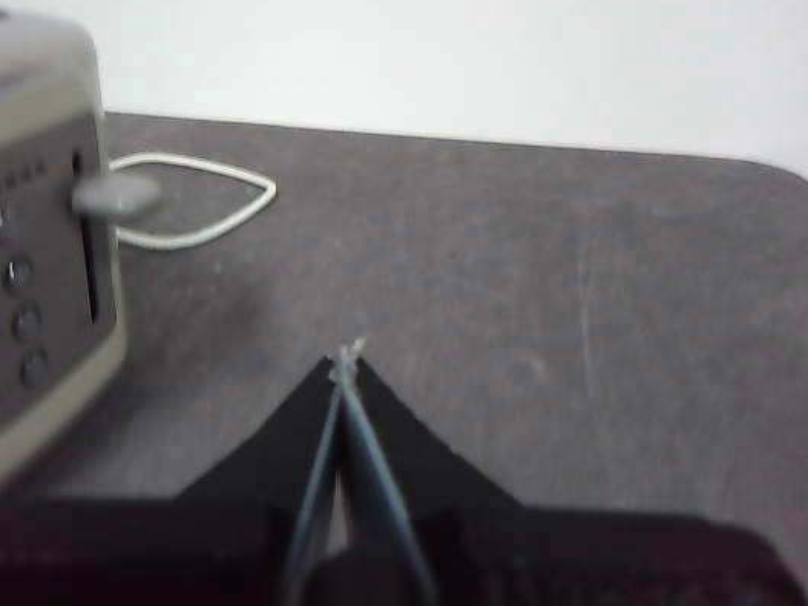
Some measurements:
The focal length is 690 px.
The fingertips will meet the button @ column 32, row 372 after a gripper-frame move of 12.2 centimeters to the left, 7.1 centimeters down and 11.2 centimeters forward.
